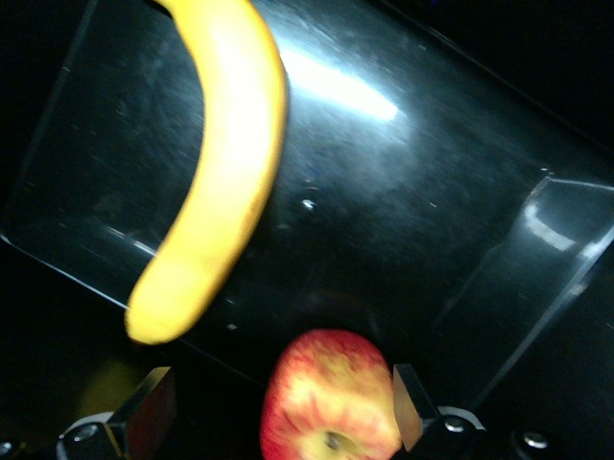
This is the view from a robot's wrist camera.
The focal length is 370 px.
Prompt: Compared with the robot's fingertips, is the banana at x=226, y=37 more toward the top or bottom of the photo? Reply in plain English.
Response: The banana at x=226, y=37 is nearer the top of the photo than the robot's fingertips.

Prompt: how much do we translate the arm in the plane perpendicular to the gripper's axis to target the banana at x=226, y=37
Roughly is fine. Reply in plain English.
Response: It needs 24 millimetres to the left and 144 millimetres up.

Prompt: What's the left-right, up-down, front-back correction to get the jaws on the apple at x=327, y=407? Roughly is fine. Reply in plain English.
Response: Should be 18 millimetres to the right, 13 millimetres down and 5 millimetres back.

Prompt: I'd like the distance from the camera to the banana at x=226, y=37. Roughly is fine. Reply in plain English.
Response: Around 154 millimetres.

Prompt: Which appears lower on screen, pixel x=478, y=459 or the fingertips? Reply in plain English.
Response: In the shot, pixel x=478, y=459 appears lower than the fingertips.

